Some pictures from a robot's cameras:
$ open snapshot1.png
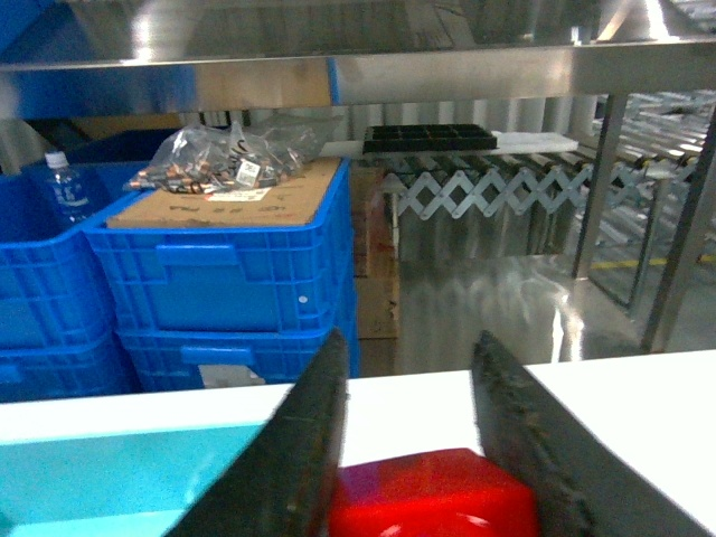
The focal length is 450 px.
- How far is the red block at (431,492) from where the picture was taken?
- 69mm.
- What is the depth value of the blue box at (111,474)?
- 409mm.
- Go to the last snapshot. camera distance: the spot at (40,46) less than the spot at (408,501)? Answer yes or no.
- No.
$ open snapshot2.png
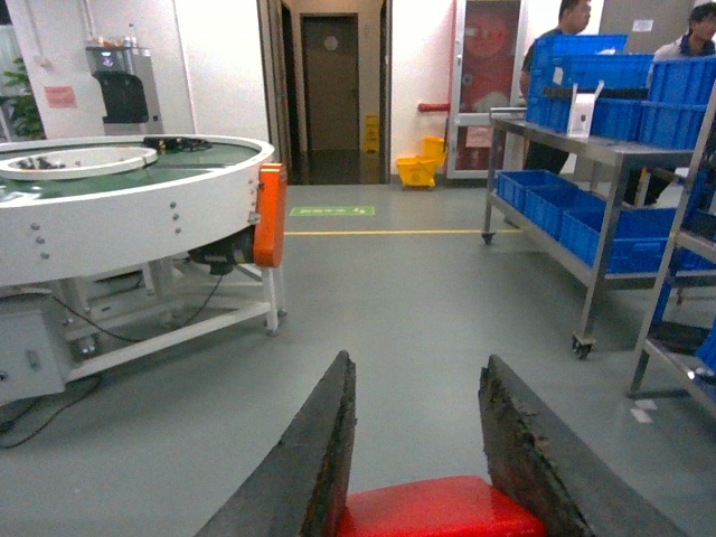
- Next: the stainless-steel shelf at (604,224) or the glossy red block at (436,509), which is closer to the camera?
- The glossy red block.
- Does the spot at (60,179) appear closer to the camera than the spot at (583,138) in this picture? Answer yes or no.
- Yes.
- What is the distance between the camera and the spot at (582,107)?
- 2134mm.
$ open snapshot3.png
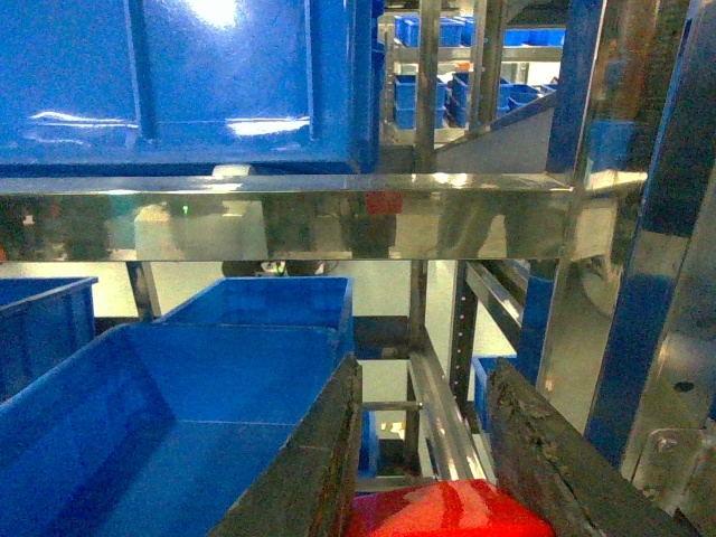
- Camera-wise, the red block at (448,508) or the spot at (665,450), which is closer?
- The red block at (448,508).
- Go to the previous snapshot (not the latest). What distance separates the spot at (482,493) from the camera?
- 79mm.
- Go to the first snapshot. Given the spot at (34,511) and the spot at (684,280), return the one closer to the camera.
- The spot at (34,511).
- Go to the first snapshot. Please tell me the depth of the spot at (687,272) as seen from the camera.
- 972mm.
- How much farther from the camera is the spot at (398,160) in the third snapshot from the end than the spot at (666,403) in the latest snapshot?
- 1288mm.
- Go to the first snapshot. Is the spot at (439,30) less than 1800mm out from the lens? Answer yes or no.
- Yes.
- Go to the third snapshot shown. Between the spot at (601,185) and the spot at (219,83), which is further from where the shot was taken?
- The spot at (219,83).
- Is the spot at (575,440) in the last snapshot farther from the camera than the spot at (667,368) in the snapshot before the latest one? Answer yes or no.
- No.
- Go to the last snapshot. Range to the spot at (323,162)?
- 277mm.
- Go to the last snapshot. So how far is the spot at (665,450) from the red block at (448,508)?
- 317mm.
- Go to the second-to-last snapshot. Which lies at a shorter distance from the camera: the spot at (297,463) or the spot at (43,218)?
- The spot at (297,463).
